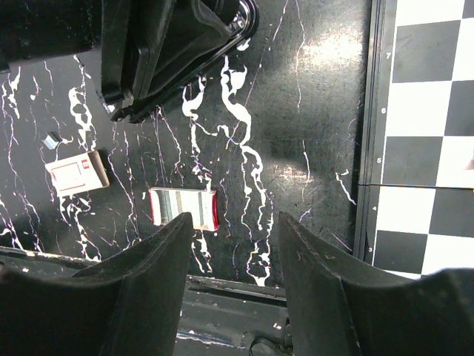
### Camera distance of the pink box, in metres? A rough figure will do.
0.31 m.

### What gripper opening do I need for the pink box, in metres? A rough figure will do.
0.04 m.

